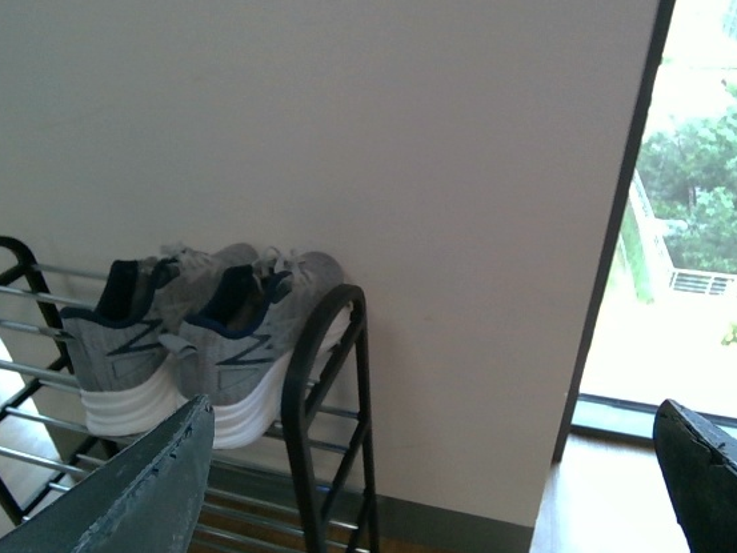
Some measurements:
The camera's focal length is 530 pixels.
Q1. how far pixel <557, 157> from pixel <463, 85>
(Unit: metres)
A1. 0.105 m

Q2. dist pixel <548, 125> to pixel <415, 241>? (Unit: metres)
A2. 0.167 m

Q3. Which has the larger depth value, pixel <713, 161> or pixel <548, 125>?
A3. Pixel <713, 161>

Q4. How far into the scene is pixel <463, 85>, counting from the camera? (Unit: metres)
A4. 0.458 m

Q5. Need depth of pixel <557, 157> from the camera. (Unit: metres)
A5. 0.466 m

Q6. Tell me the distance between the camera and pixel <384, 105>. (Unit: metres)
A6. 0.484 m

